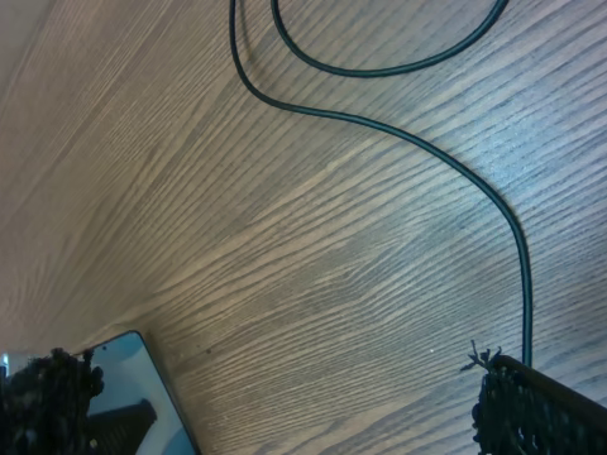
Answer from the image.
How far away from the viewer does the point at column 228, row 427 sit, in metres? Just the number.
0.353

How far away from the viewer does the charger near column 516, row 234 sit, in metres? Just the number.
0.235

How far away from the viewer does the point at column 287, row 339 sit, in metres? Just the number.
0.317

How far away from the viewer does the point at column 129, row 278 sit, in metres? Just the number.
0.413

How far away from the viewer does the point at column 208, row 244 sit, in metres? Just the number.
0.355

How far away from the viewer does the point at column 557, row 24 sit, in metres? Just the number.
0.221

